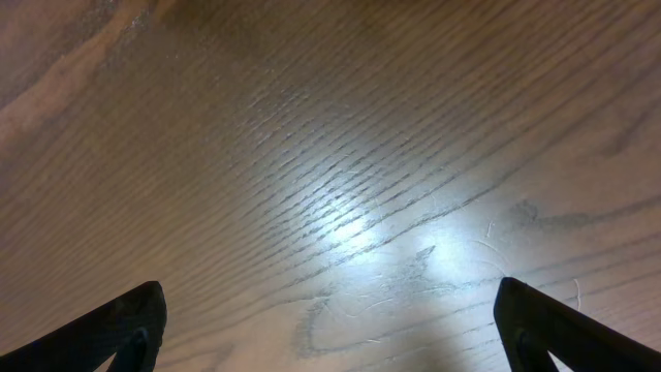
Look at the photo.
(1) Guess how far the spot at (643, 41) is from the lens.
A) 0.41 meters
B) 0.24 meters
C) 0.14 meters
Solution: C)
(2) the spot at (83, 346) further from lens than the spot at (636, 314)
A) Yes
B) No
Solution: B)
(3) So how far away from us is the spot at (309, 332) in this picture?
A) 0.23 meters
B) 0.38 meters
C) 1.01 meters
D) 0.62 meters
Solution: A)
(4) I need to know which is nearer the camera, the spot at (472, 250) or the spot at (417, 18).
A) the spot at (417, 18)
B) the spot at (472, 250)
Solution: A)
(5) Check: the spot at (231, 234) nearer than 0.09 meters to camera?
A) No
B) Yes
Solution: A)
